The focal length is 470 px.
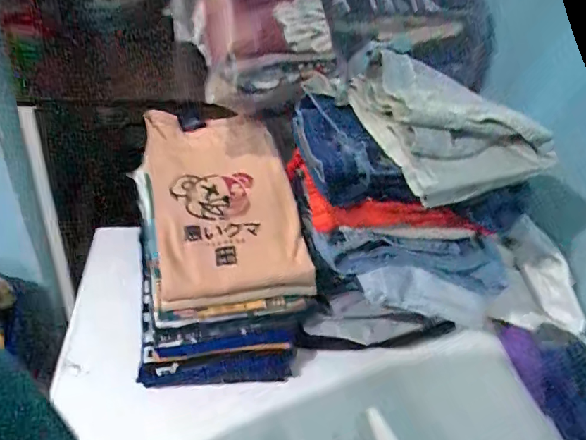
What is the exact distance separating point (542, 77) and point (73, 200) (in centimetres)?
81.5

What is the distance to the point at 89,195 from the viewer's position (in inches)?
30.58

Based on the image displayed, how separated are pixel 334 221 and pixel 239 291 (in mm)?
137

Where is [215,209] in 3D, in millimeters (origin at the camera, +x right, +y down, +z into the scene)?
(-94, -13, 569)

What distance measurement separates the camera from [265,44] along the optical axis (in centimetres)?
74.8

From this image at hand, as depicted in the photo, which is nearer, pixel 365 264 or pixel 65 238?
pixel 365 264

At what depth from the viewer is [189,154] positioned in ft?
2.122

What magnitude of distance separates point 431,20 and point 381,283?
43.1cm

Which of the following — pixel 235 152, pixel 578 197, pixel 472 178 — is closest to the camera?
pixel 472 178

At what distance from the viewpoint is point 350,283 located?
0.618 meters

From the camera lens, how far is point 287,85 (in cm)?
72.1

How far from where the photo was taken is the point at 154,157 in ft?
2.150

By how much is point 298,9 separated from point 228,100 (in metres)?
0.162

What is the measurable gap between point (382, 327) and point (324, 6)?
1.548ft

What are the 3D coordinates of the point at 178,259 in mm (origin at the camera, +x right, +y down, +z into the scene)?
(-134, 46, 550)

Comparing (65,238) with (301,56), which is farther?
(65,238)

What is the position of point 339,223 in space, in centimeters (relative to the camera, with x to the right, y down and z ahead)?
(5.5, 0.4, 55.4)

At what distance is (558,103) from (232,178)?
576mm

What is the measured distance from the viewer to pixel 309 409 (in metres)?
0.604

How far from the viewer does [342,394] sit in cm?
61.9

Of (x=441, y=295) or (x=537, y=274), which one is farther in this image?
(x=537, y=274)

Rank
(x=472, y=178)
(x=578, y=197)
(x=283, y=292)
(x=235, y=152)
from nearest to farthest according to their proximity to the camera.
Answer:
(x=472, y=178) < (x=283, y=292) < (x=235, y=152) < (x=578, y=197)

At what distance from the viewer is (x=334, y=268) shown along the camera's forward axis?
0.597 m
